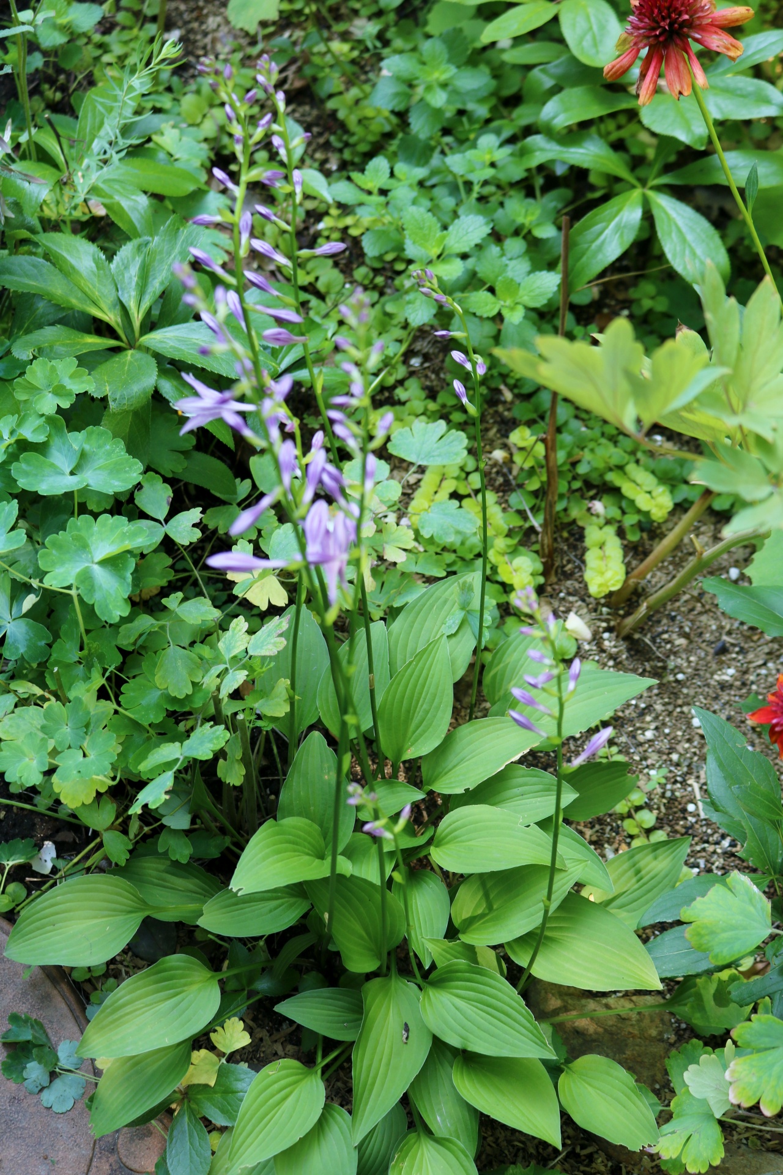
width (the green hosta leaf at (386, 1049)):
5 centimeters
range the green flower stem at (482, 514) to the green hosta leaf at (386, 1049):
40 centimeters
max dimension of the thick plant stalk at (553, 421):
37 centimeters
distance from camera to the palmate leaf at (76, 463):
91 centimeters
